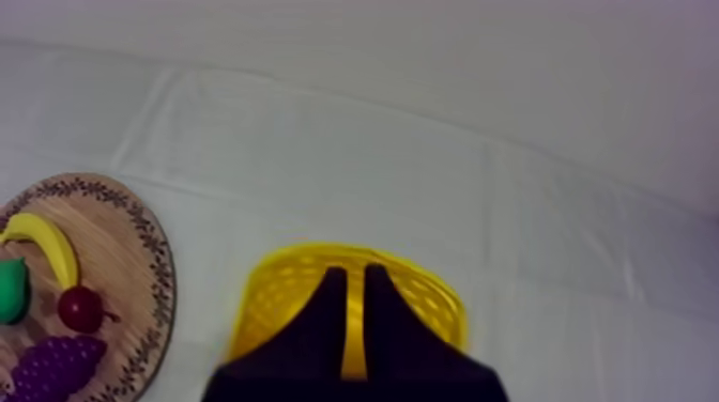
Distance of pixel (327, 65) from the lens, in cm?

approx. 53.8cm

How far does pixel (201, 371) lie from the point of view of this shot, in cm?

approx. 36.1cm

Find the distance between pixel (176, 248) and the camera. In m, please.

approx. 0.417m

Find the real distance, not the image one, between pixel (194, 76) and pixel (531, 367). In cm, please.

approx. 58.6cm

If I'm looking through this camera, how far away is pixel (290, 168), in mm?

approx. 495mm

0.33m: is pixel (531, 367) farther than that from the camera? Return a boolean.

true

